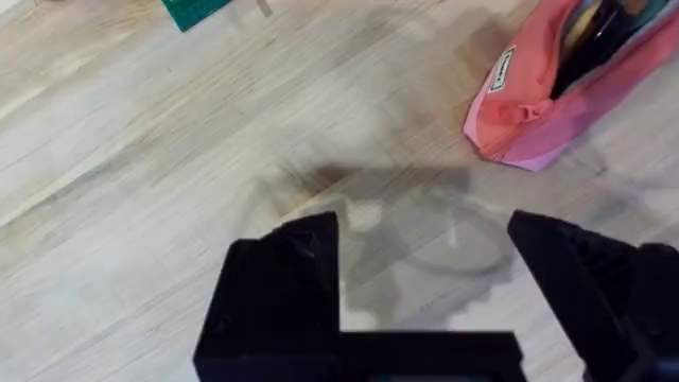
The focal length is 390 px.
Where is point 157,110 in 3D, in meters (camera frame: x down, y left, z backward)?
(-0.081, 0.171, -0.370)

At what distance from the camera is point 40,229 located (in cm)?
37.1

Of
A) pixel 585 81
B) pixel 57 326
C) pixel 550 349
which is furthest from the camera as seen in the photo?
pixel 57 326

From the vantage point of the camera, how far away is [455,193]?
0.353 meters

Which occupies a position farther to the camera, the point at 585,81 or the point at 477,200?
the point at 477,200

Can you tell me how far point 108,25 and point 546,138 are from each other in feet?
1.347

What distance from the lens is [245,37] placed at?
0.369 metres

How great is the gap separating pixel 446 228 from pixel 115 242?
1.021ft

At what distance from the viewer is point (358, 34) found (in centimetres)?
36.3

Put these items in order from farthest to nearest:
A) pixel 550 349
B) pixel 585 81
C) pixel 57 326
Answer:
pixel 57 326 → pixel 550 349 → pixel 585 81

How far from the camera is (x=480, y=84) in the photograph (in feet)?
1.167

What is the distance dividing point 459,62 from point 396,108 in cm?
7.3

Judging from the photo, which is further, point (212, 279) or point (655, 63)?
point (212, 279)

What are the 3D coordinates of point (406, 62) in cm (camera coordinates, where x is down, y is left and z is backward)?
(-12.4, -6.6, -36.0)

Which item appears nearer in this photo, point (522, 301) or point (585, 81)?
point (585, 81)

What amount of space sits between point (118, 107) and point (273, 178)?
16.6 centimetres

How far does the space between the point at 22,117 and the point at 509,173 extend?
18.41 inches

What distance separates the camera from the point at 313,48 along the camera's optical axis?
0.365 meters

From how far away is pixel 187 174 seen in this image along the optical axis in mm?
366

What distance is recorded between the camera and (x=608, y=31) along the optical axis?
31.6 centimetres

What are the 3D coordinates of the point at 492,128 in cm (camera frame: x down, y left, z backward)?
(-5.3, -12.4, -30.7)

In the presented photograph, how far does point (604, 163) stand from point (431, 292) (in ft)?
0.636

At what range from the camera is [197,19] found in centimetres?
37.0
